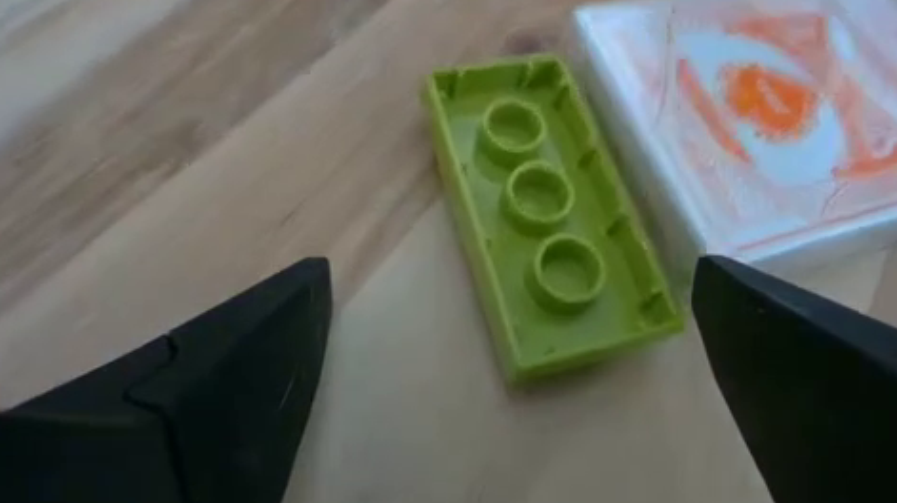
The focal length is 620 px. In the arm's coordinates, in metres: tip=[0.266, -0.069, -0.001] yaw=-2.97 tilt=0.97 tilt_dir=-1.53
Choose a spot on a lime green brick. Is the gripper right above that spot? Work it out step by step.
Lime green brick: pixel (553, 212)
Spot straight below the gripper: (523, 286)
Offset right in the image ≈ 0.007 m
Offset up in the image ≈ 0.016 m
Image right, in the arm's axes = (cos(yaw), sin(yaw)) = (cos(-2.97), sin(-2.97)) = (-0.985, -0.171)
Image up, in the arm's axes = (-sin(yaw), cos(yaw)) = (0.171, -0.985)
Move = offset right × image right + offset up × image up = 0.007 × (-0.985, -0.171) + 0.016 × (0.171, -0.985) = (-0.004, -0.017) m
Target = tip + move = (0.266, -0.069) + (-0.004, -0.017) = (0.262, -0.086) m
Length of the move = √((-0.004)² + (-0.017)²) = 0.017 m
Lined up (within 0.02 m)? 0.017 < 0.02, so yes
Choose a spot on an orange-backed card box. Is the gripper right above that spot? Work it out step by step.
Orange-backed card box: pixel (785, 117)
Spot straight below the gripper: (523, 286)
Offset right in the image ≈ 0.056 m
Offset up in the image ≈ 0.038 m
Image right, in the arm's axes = (cos(yaw), sin(yaw)) = (cos(-2.97), sin(-2.97)) = (-0.985, -0.171)
Image up, in the arm's axes = (-sin(yaw), cos(yaw)) = (0.171, -0.985)
Move = offset right × image right + offset up × image up = 0.056 × (-0.985, -0.171) + 0.038 × (0.171, -0.985) = (-0.049, -0.047) m
Target = tip + move = (0.266, -0.069) + (-0.049, -0.047) = (0.217, -0.116) m
Length of the move = √((-0.049)² + (-0.047)²) = 0.068 m
Lined up (within 0.02 m)? 0.068 ≥ 0.02, so no
